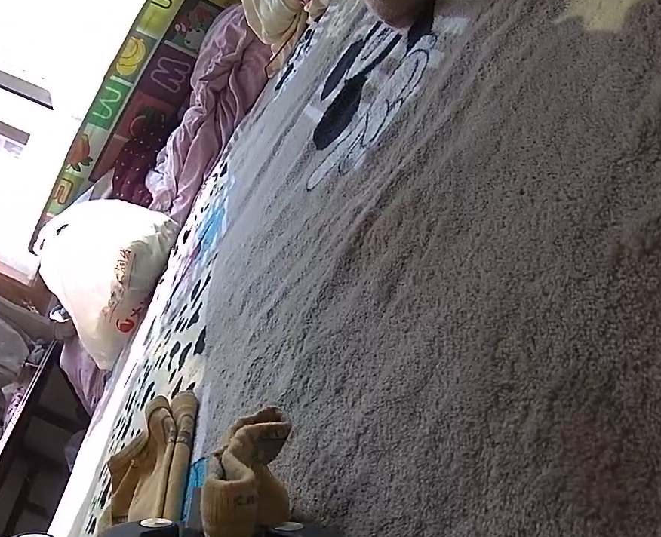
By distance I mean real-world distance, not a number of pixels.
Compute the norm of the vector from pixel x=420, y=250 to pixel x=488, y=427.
Approx. 0.088 m
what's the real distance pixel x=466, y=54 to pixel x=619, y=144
Approx. 0.139 m
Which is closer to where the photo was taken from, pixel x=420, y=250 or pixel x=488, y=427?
Pixel x=488, y=427
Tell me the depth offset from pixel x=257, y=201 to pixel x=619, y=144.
Approx. -0.403 m
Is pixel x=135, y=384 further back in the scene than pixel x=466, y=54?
Yes
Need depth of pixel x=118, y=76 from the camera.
Approx. 1.597 m
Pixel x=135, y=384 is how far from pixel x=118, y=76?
Approx. 1.245 m
